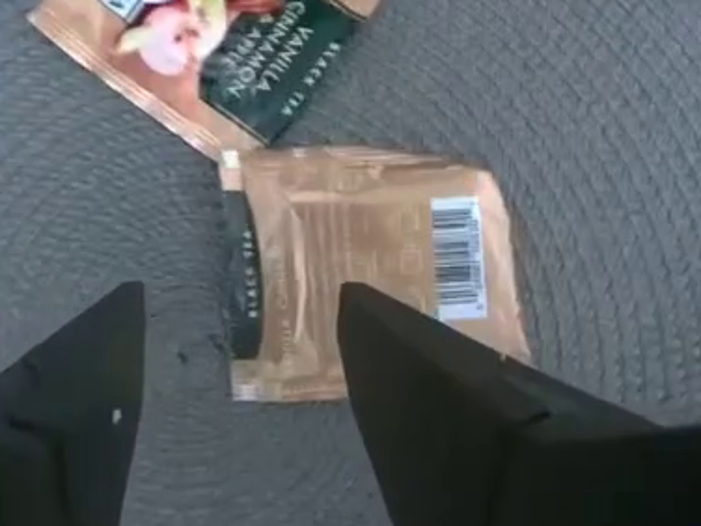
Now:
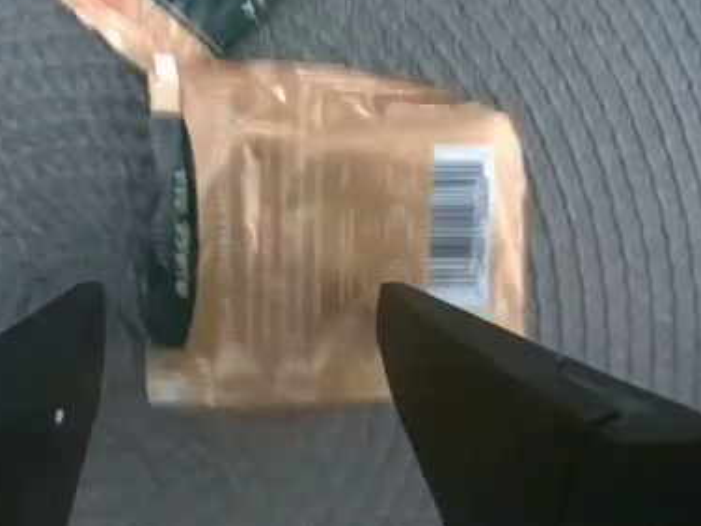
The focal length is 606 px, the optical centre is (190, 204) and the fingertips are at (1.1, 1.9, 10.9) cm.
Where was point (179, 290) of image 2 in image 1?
[251, 316]
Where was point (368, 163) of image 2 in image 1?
[382, 215]
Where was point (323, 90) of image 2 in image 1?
[345, 166]
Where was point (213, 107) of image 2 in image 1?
[266, 184]
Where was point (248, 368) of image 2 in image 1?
[306, 371]
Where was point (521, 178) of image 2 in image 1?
[504, 218]
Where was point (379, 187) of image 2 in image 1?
[392, 232]
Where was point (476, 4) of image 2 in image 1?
[462, 88]
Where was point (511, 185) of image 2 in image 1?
[497, 224]
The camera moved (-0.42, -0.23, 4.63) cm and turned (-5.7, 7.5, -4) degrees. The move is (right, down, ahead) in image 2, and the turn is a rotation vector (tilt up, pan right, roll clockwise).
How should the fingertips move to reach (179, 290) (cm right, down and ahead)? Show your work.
In image 1: (251, 316)
Lens distortion: small
Without the rotation = (251, 316) rotated by (5.7, -7.5, 4) degrees = (165, 255)
Parallax in y = 255 - 290 = -35 px
Pixels from centre = 255 - 204 = 51 px
Depth = (focal length · move down - pixels from centre · move ahead) / parallax = (606 · (-0.23) - 51 · 4.63) / (-35) = (-139.38 - 236.13) / (-35) = -375.51 / (-35) = 10.7 cm
Right of the camera = (x - centre x) · depth / focal length = (179 - 190) · 10.7 / 606 = -0.2 cm
Down from the camera = (y - centre y) · depth / focal length = (290 - 204) · 10.7 / 606 = 1.5 cm
Offset = (right, down, depth) - fingertips = (-0.2, 1.5, 10.7) - (1.1, 1.9, 10.9) = (-1.3, -0.4, -0.2) cm
Between the fingers? yes
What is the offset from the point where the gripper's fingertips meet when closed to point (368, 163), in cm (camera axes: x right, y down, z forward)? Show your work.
In image 1: (382, 215)
Lens distortion: small
Without the rotation = (382, 215) rotated by (5.7, -7.5, 4) degrees = (299, 165)
Parallax in x = 299 - 368 = -69 px
Pixels from centre = 299 - 190 = 109 px
Depth = (focal length · move right - pixels from centre · move ahead) / parallax = (606 · (-0.42) - 109 · 4.63) / (-69) = (-254.52 - 504.67) / (-69) = -759.19 / (-69) = 11.0 cm
Right of the camera = (x - centre x) · depth / focal length = (368 - 190) · 11.0 / 606 = 3.2 cm
Down from the camera = (y - centre y) · depth / focal length = (163 - 204) · 11.0 / 606 = -0.7 cm
Offset = (right, down, depth) - fingertips = (3.2, -0.7, 11.0) - (1.1, 1.9, 10.9) = (2.1, -2.6, 0.1) cm
Between the fingers? no
